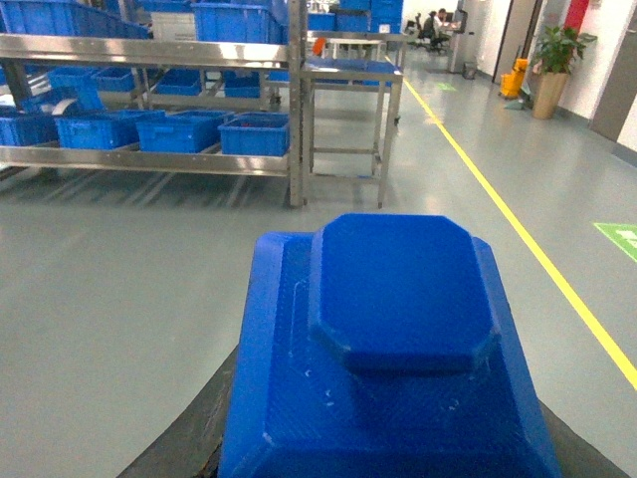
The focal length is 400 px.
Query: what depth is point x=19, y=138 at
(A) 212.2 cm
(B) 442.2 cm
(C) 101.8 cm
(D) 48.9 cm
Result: A
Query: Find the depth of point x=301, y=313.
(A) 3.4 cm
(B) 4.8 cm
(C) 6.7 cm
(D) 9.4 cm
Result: C
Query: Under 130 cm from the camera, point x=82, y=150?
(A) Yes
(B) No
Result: B
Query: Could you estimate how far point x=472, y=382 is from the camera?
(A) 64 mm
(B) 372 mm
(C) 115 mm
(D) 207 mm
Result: A
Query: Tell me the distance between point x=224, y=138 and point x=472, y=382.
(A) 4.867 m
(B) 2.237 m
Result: B
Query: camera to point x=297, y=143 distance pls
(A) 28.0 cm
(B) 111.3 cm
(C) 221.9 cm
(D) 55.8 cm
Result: C
